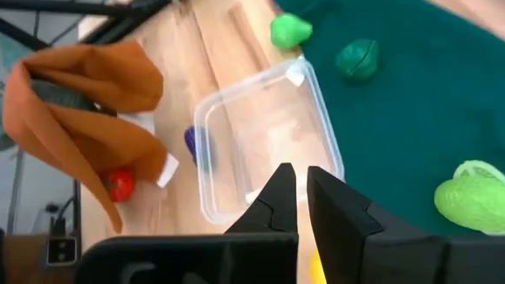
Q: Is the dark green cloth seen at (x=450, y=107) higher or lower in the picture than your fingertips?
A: Higher
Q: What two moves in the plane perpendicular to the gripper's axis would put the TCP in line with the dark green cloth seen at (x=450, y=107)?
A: 191 mm to the right, 33 mm down
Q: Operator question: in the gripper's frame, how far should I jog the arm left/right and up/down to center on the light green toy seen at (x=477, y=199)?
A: 173 mm to the right, 90 mm down
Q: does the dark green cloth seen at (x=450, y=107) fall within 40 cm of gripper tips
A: Yes
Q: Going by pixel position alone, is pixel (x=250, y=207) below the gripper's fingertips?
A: Yes
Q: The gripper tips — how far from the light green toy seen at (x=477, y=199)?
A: 227 mm
